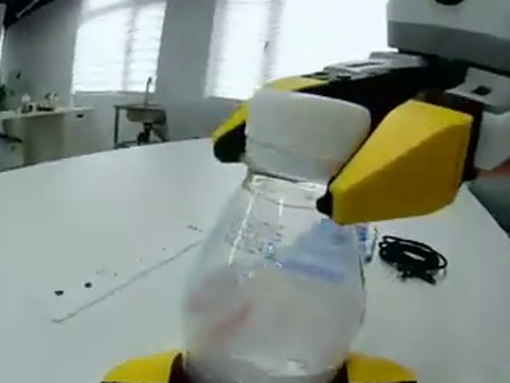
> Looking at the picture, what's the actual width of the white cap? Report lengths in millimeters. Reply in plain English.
Measured across, the white cap comes to 29mm.
